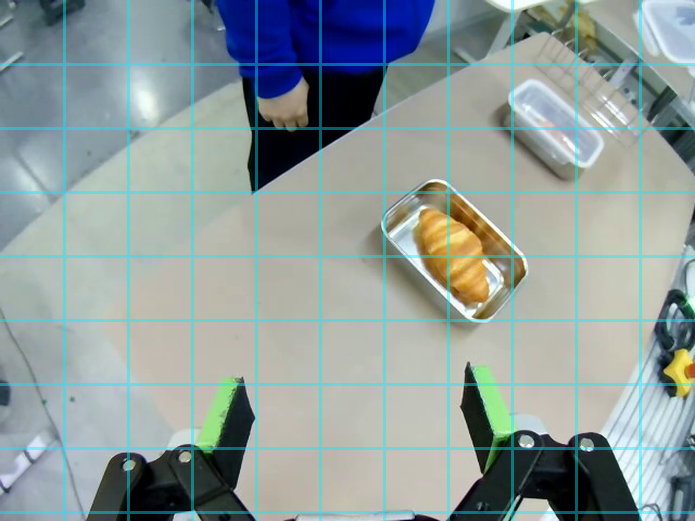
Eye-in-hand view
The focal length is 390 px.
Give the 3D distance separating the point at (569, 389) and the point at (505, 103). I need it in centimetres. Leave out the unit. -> 53
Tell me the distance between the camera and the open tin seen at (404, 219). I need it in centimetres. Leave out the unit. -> 54
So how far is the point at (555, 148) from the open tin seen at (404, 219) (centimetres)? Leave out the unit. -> 31
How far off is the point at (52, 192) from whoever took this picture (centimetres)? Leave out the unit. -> 146
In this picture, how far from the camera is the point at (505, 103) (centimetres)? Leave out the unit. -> 69
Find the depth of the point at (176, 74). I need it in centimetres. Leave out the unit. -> 180
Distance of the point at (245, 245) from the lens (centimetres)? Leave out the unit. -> 50
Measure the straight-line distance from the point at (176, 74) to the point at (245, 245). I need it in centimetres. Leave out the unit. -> 182
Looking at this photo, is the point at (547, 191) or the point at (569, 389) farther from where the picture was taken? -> point at (547, 191)
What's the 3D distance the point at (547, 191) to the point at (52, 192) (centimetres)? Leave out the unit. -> 193
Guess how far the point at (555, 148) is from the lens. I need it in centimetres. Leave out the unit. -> 58
